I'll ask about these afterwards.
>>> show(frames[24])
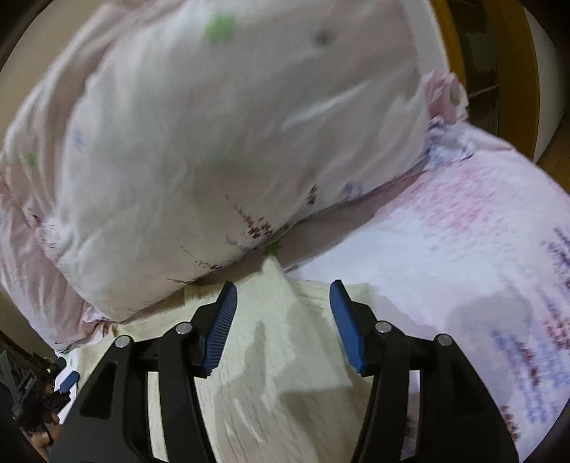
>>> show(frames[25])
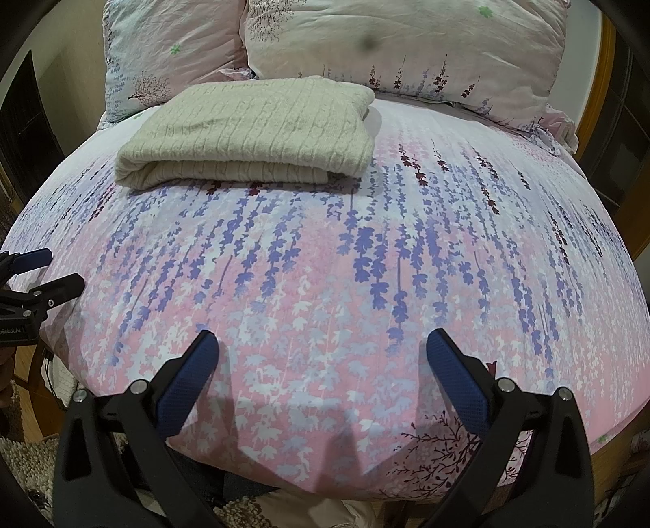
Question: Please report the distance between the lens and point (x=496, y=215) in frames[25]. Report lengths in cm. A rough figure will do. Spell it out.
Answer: eighteen centimetres

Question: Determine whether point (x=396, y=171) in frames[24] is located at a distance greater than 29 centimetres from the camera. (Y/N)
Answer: N

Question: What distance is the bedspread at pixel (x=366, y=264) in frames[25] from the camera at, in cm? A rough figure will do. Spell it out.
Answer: fourteen centimetres

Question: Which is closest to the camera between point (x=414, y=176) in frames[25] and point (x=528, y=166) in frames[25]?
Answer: point (x=414, y=176) in frames[25]

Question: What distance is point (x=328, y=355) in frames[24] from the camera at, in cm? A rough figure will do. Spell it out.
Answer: fourteen centimetres

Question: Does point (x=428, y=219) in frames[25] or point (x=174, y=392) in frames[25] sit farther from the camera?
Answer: point (x=428, y=219) in frames[25]

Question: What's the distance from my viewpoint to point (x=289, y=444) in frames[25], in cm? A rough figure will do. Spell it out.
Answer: nine centimetres

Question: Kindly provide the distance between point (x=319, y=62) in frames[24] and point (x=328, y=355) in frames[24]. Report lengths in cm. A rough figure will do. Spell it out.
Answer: twenty centimetres

